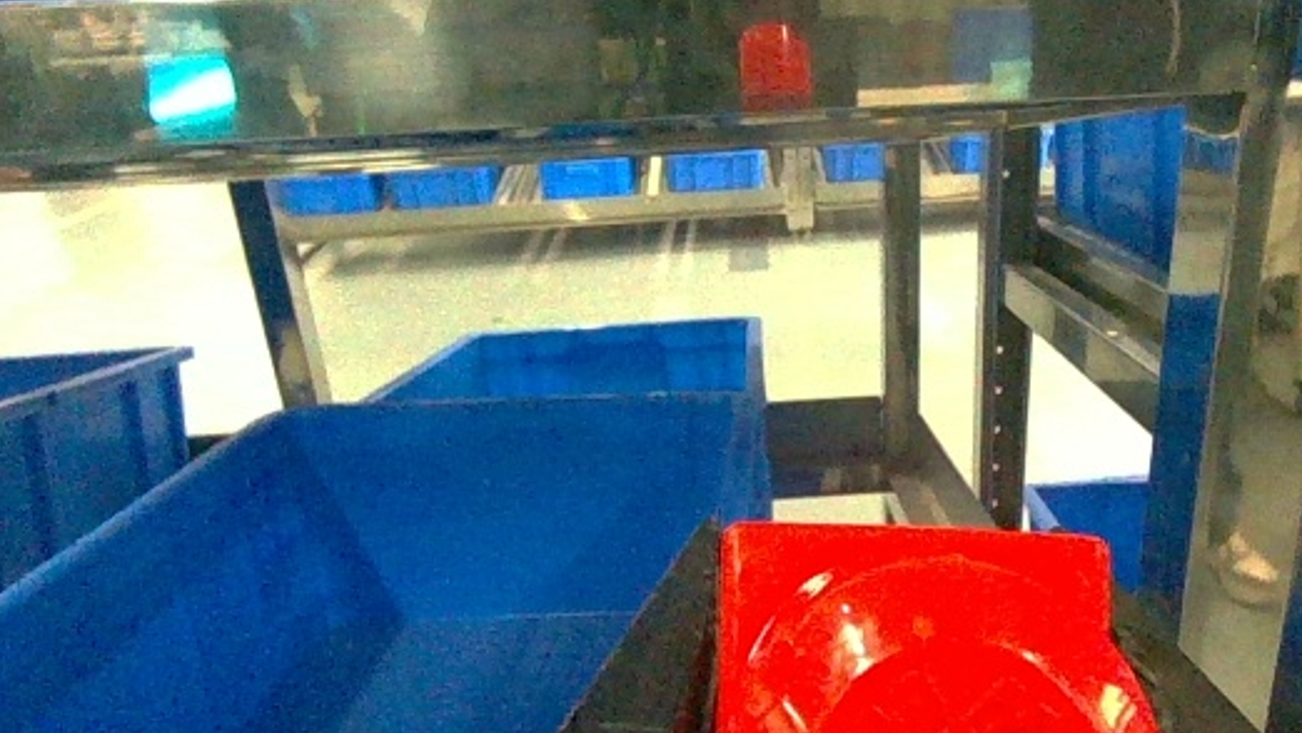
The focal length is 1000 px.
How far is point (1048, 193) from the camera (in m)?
1.111
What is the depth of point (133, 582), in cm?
50.5
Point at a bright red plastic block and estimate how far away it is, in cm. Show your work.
Position in the image: (936, 726)
Opposite edges: (716, 712), (1153, 723)
Size in the image = sqrt((1153 - 716)^2 + (723 - 712)^2) = 437 px
Real size ≈ 2.9 cm
Depth = focal length * real size / size in the image = 1000 * 2.9 / 437 = 6.6 cm
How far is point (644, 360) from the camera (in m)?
1.115
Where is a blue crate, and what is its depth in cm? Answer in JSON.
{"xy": [78, 430], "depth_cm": 93.6}
